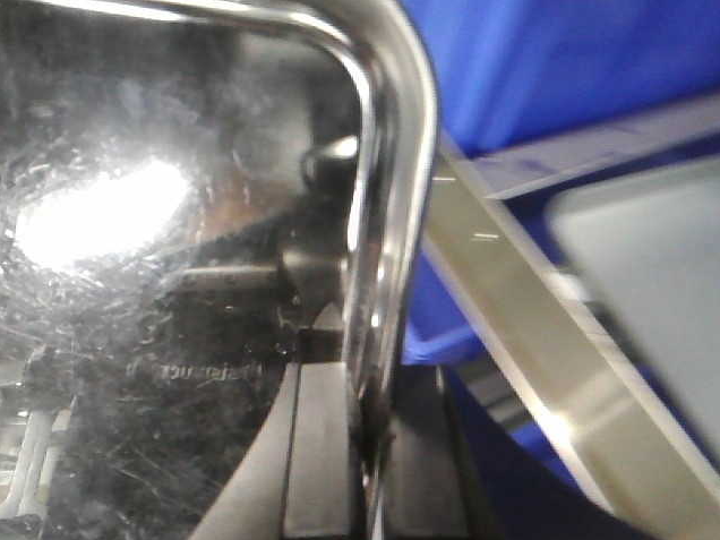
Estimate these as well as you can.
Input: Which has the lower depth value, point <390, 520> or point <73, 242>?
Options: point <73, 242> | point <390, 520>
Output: point <390, 520>
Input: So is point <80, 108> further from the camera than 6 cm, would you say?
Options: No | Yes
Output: Yes
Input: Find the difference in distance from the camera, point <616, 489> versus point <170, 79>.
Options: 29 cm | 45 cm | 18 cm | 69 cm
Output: 18 cm
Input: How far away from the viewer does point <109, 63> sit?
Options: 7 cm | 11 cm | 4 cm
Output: 11 cm
